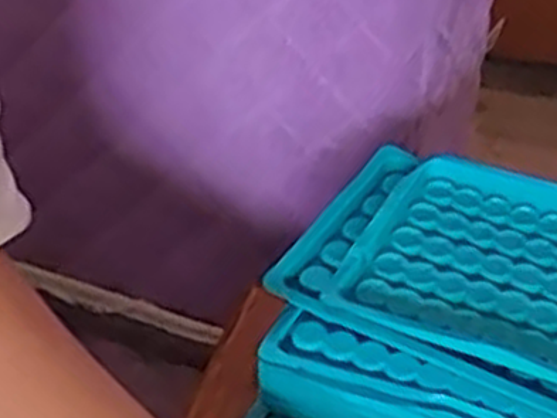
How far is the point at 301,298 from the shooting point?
1.201 ft

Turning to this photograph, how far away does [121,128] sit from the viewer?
516mm

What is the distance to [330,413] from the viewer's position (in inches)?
14.07

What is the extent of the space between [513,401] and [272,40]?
20.9 cm

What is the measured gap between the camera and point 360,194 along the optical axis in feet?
1.344

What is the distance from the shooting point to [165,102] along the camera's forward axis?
501 millimetres

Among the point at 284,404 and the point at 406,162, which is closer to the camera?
the point at 284,404

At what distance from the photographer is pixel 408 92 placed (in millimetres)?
471

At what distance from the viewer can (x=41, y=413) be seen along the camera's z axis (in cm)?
31.5

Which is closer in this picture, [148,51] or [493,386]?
[493,386]

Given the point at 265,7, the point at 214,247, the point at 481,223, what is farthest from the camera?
the point at 214,247

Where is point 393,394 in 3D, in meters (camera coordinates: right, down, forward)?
(0.039, 0.063, 0.345)

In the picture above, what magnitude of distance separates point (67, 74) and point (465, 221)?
0.222 metres

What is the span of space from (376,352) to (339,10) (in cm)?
16.6

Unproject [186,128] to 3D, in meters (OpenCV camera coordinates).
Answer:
(-0.044, -0.039, 0.505)

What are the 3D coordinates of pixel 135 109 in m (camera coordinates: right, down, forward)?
(-0.069, -0.048, 0.508)

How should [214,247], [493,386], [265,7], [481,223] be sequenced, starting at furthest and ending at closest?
[214,247]
[265,7]
[481,223]
[493,386]

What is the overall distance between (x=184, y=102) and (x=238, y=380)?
5.34 inches

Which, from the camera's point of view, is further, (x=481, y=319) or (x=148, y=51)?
(x=148, y=51)

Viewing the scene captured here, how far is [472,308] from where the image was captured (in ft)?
1.166

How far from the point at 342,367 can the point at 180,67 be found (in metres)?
0.194

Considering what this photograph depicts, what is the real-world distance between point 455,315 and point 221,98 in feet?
0.609

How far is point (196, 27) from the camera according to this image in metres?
0.476
